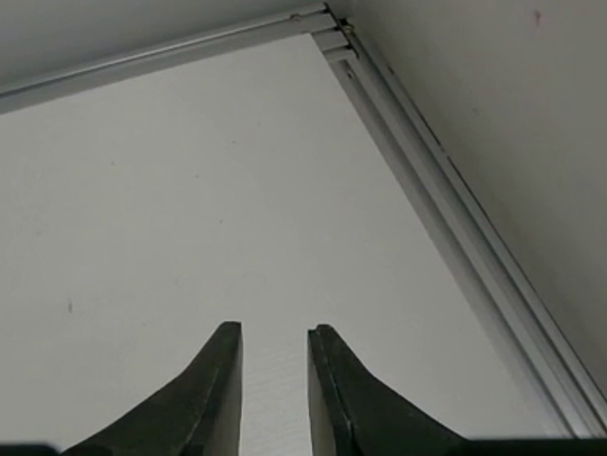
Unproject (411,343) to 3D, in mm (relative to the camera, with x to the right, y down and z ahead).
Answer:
(74, 80, 426)

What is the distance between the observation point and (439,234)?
487 millimetres

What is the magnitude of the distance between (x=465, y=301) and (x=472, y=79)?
0.176m

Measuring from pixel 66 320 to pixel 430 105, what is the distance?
1.178 feet

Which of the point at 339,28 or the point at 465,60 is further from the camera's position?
the point at 339,28

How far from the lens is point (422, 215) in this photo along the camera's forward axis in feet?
1.621

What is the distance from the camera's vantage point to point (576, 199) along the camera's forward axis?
416mm

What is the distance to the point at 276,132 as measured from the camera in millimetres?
534

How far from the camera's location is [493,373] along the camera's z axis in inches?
16.35

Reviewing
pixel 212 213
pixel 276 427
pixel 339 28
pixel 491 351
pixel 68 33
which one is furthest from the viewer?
pixel 339 28

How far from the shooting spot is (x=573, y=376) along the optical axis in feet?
1.424

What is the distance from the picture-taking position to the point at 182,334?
42.9 cm

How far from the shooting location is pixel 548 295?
18.61 inches

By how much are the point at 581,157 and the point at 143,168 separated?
0.330 m

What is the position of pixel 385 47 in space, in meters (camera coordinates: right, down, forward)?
(0.080, -0.178, 0.619)

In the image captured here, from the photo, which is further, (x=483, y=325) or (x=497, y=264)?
(x=497, y=264)

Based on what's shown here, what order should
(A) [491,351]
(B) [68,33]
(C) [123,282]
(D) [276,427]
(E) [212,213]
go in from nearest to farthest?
1. (D) [276,427]
2. (A) [491,351]
3. (C) [123,282]
4. (E) [212,213]
5. (B) [68,33]

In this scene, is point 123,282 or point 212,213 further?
point 212,213

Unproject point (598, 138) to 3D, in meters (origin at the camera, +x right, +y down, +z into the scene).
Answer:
(0.180, -0.054, 0.381)

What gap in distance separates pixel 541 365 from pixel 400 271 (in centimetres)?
11.7

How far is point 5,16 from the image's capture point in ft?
1.813

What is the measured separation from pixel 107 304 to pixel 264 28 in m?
0.339

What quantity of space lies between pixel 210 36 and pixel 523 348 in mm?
417
